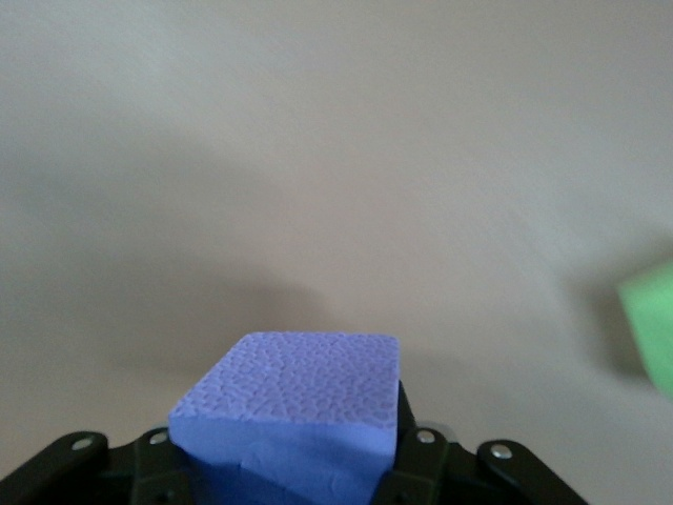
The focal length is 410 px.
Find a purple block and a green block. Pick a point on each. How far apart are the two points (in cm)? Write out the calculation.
Purple block: pixel (288, 423), depth ≈ 10.2 cm
Green block: pixel (646, 295), depth ≈ 20.6 cm
Offset across the image ≈ 17.0 cm
Depth offset = 20.6 - 10.2 = 10.4 cm
Straight-line distance = √(offset across the image² + depth offset²) = √(17.0² + 10.4²) = 19.9 cm
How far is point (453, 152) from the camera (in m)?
0.217
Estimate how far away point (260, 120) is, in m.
0.215
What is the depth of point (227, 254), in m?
0.224
